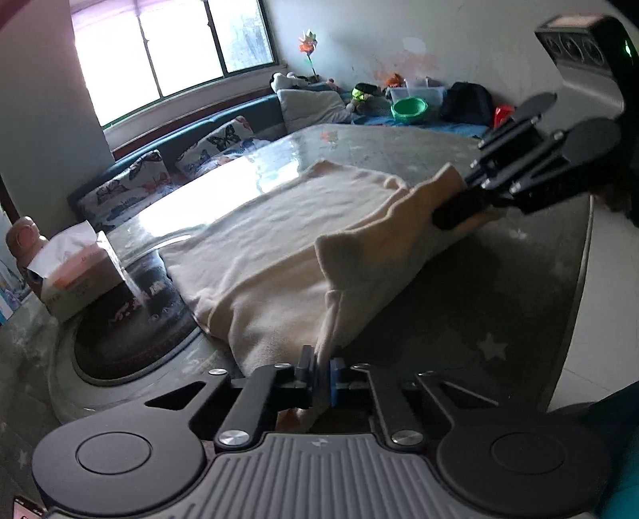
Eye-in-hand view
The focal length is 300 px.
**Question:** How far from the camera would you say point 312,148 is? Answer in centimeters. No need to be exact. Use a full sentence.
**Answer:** From the viewpoint of this photo, point 312,148 is 57 centimeters away.

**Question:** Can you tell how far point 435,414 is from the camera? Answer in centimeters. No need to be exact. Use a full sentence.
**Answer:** In camera coordinates, point 435,414 has a depth of 7 centimeters.

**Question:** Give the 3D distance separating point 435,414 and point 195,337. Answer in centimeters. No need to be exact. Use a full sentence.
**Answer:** The real-world distance between point 435,414 and point 195,337 is approximately 21 centimeters.

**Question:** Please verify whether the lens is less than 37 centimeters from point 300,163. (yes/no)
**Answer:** no

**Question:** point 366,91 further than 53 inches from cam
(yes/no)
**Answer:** yes

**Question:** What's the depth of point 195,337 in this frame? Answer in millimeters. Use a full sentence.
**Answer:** The distance between the lens and point 195,337 is 235 millimeters.

